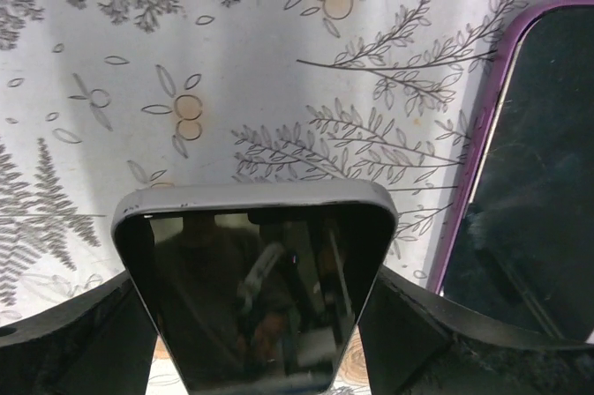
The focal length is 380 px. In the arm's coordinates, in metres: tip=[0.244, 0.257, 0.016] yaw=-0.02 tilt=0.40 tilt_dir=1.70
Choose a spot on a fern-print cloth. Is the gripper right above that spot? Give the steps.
Fern-print cloth: pixel (65, 103)
Going straight down, the gripper lands at: (258, 262)
Offset right in the picture ≈ -0.068 m
Offset up in the picture ≈ 0.059 m
Picture right, in the arm's axes = (cos(yaw), sin(yaw)) = (cos(-0.02), sin(-0.02)) = (1.000, -0.020)
Picture up, in the arm's axes = (-sin(yaw), cos(yaw)) = (0.020, 1.000)
Move = offset right × picture right + offset up × picture up = -0.068 × (1.000, -0.020) + 0.059 × (0.020, 1.000) = (-0.067, 0.060) m
Target = tip + move = (0.244, 0.257) + (-0.067, 0.060) = (0.177, 0.317) m
Length of the move = √((-0.067)² + 0.060²) = 0.090 m
Lined up (within 0.02 m)? 0.090 ≥ 0.02, so no
